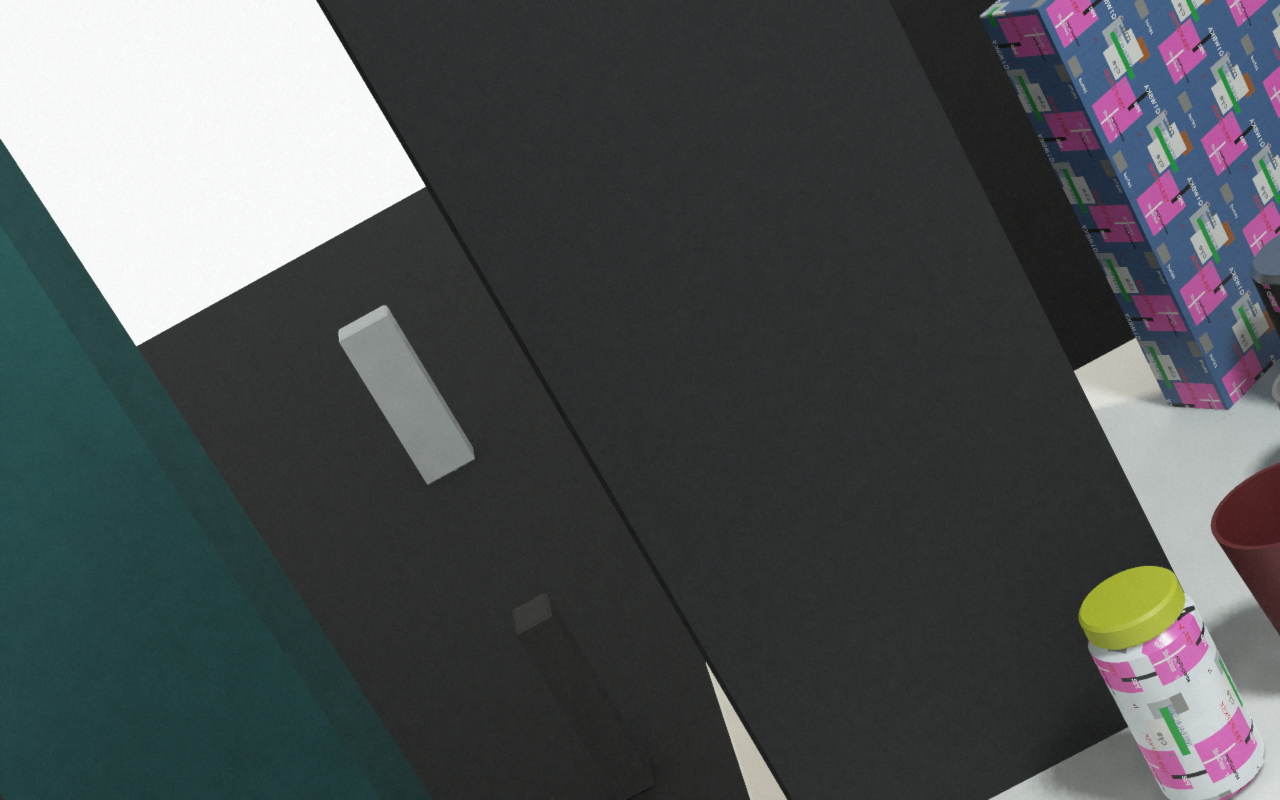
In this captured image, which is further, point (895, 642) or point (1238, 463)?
point (1238, 463)

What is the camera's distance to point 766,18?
1.347 metres

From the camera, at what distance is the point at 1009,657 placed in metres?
1.492

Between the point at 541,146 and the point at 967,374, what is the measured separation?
0.876 feet

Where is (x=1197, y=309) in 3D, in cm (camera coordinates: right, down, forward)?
(37.3, -6.1, 175.6)

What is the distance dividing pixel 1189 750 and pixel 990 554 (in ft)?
0.514

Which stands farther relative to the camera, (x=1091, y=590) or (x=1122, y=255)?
(x=1122, y=255)

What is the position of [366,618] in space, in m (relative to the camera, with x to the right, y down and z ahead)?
(-0.429, 0.343, 4.115)

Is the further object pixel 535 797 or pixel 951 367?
pixel 535 797

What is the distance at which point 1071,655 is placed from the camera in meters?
1.496

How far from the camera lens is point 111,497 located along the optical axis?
2.879m

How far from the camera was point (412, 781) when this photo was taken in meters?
3.247

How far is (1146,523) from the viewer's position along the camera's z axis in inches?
57.97

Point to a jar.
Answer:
(1171, 685)

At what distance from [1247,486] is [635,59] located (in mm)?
420

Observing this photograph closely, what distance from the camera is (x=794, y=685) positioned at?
4.866ft

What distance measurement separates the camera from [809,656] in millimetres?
1478

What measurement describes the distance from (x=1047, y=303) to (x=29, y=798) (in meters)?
1.345
